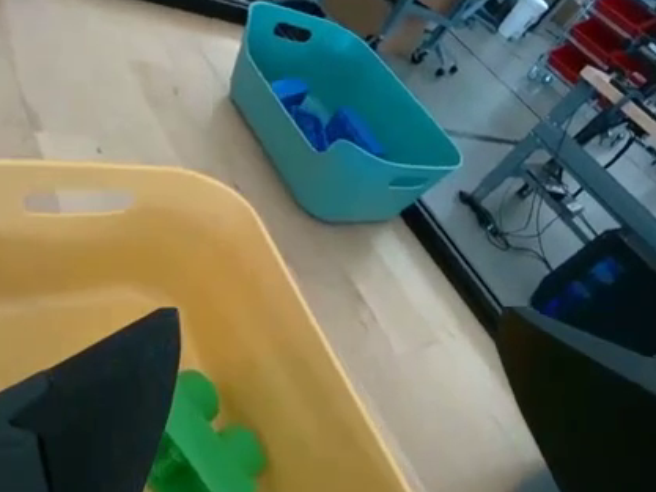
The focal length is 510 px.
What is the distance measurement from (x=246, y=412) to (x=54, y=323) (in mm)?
96

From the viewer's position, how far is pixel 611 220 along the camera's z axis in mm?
2722

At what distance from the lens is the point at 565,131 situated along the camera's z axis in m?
2.414

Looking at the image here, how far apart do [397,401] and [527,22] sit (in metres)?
4.856

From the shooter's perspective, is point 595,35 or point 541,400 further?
point 595,35

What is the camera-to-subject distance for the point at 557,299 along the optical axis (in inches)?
89.55

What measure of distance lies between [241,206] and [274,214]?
14.0 cm

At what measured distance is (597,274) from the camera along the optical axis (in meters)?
2.159

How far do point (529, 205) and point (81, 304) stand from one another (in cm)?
301.5

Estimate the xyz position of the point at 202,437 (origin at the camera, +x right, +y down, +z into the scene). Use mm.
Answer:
(-49, 74, 193)

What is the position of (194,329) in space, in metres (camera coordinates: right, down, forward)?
(-0.069, 0.043, 0.255)

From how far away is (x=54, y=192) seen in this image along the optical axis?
20.1 cm

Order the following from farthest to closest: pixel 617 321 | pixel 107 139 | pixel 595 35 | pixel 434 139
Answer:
1. pixel 595 35
2. pixel 617 321
3. pixel 434 139
4. pixel 107 139

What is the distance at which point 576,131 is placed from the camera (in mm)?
2572

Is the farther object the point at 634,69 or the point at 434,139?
the point at 634,69

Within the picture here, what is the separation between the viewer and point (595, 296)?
7.118 ft

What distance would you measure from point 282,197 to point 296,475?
0.225 m

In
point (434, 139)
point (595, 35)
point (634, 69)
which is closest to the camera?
point (434, 139)

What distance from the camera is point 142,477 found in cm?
8.4

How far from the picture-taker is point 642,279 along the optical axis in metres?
2.038

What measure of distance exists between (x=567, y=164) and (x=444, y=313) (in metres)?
2.282

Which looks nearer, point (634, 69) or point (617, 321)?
point (617, 321)

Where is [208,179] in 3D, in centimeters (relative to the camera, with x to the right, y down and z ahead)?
(-5.5, -3.0, 22.7)
